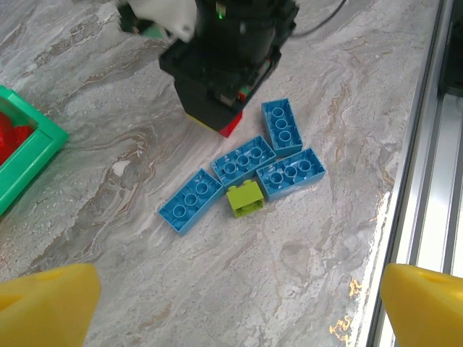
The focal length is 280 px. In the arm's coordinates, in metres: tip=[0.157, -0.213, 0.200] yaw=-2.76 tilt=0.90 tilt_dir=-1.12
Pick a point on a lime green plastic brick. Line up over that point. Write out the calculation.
Lime green plastic brick: pixel (247, 198)
Spot straight below the gripper: (258, 300)
Error right in the picture ≈ -0.006 m
Error up in the picture ≈ 0.089 m
Picture right, in the arm's axes = (cos(yaw), sin(yaw)) = (cos(-2.76), sin(-2.76)) = (-0.928, -0.372)
Picture up, in the arm's axes = (-sin(yaw), cos(yaw)) = (0.372, -0.928)
Move = error right × picture right + error up × picture up = -0.006 × (-0.928, -0.372) + 0.089 × (0.372, -0.928) = (0.039, -0.080) m
New position = tip + move = (0.157, -0.213) + (0.039, -0.080) = (0.196, -0.293) m
Distance to move = √(0.039² + (-0.080)²) = 0.089 m
Already lined up (within 0.02 m)? 0.089 ≥ 0.02, so no
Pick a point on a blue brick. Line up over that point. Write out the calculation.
Blue brick: pixel (203, 191)
Spot straight below the gripper: (258, 300)
Error right in the picture ≈ -0.053 m
Error up in the picture ≈ 0.104 m
Picture right, in the arm's axes = (cos(yaw), sin(yaw)) = (cos(-2.76), sin(-2.76)) = (-0.928, -0.372)
Picture up, in the arm's axes = (-sin(yaw), cos(yaw)) = (0.372, -0.928)
Move = error right × picture right + error up × picture up = -0.053 × (-0.928, -0.372) + 0.104 × (0.372, -0.928) = (0.088, -0.077) m
New position = tip + move = (0.157, -0.213) + (0.088, -0.077) = (0.245, -0.290) m
Distance to move = √(0.088² + (-0.077)²) = 0.117 m
Already lined up (within 0.02 m)? 0.117 ≥ 0.02, so no
